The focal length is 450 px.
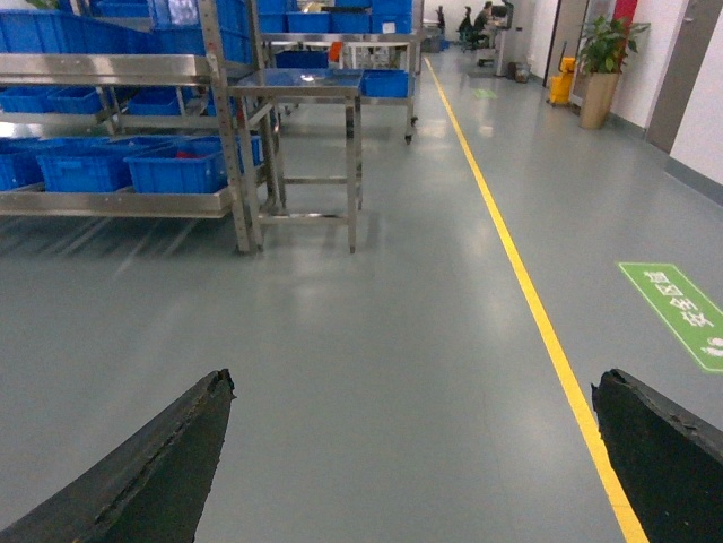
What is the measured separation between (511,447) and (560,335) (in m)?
0.601

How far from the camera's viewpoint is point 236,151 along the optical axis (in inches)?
78.61

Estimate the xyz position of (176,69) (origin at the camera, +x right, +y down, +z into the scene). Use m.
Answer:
(-0.713, -0.791, 1.680)

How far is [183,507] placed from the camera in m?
0.079

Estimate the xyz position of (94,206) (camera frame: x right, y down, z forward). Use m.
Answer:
(-1.209, -0.333, 1.993)

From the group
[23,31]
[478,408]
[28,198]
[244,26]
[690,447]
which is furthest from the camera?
[244,26]

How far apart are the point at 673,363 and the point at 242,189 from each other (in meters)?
1.922

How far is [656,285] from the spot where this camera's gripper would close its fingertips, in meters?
2.318

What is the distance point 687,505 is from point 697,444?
0.010m

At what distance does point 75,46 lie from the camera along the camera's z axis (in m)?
1.768

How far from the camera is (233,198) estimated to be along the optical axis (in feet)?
6.855

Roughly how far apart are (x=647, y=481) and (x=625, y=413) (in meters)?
0.012

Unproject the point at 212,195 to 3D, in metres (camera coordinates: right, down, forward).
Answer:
(-0.671, -0.375, 1.957)

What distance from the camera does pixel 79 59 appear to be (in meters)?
1.676

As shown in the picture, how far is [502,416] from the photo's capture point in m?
1.364

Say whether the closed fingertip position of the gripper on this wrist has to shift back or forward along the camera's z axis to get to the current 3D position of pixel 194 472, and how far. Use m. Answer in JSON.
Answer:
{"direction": "back", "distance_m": 0.019}

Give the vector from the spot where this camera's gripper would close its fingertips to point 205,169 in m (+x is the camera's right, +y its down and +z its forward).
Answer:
(-0.707, -0.505, 1.833)

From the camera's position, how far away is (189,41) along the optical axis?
6.812 ft

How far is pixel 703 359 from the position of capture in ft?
5.252

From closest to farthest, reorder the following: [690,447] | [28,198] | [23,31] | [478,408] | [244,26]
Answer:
[690,447]
[478,408]
[23,31]
[28,198]
[244,26]

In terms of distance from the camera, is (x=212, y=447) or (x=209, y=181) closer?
(x=212, y=447)

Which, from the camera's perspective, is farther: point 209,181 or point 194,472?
point 209,181

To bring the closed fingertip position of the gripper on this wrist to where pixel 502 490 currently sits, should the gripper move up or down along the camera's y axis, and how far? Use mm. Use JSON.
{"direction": "down", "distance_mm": 511}

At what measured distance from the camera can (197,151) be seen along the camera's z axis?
232.7 cm

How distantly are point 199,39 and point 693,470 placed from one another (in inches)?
96.21

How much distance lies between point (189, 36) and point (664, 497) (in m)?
2.463

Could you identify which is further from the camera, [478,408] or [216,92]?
[216,92]
